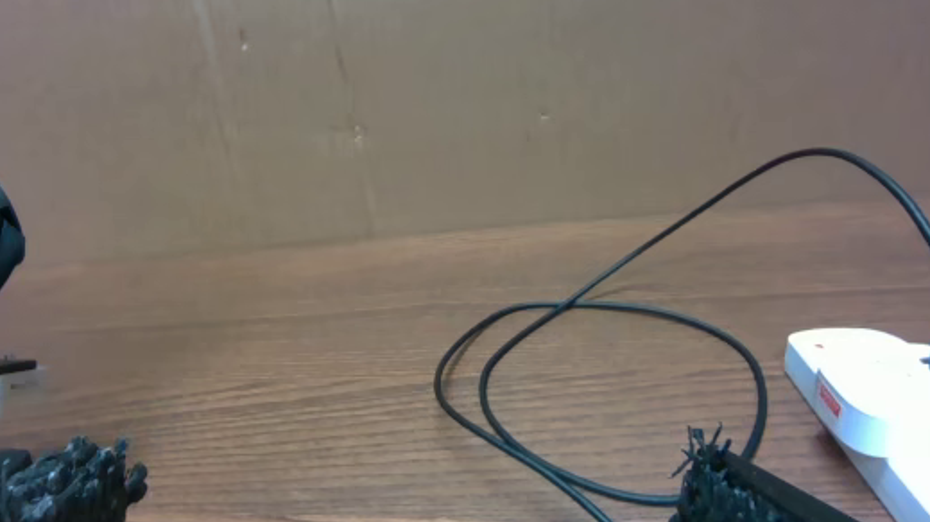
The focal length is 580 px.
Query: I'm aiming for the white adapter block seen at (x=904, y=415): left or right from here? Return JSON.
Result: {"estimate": "right"}
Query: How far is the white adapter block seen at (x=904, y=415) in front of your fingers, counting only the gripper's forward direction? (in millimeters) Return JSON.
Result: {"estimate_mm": 134}
